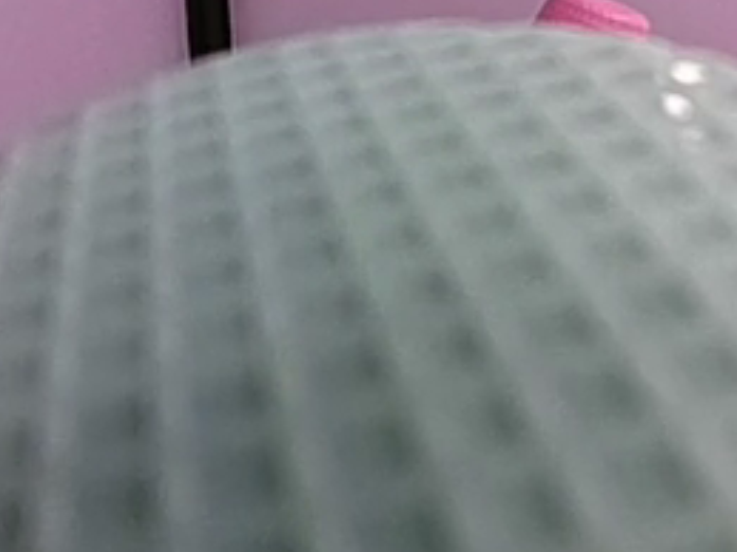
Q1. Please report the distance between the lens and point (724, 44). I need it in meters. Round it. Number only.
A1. 0.70

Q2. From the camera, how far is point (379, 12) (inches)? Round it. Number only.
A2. 32

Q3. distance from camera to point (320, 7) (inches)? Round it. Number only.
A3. 33

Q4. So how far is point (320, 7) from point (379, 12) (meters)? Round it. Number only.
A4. 0.06

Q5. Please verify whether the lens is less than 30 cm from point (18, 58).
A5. Nope.

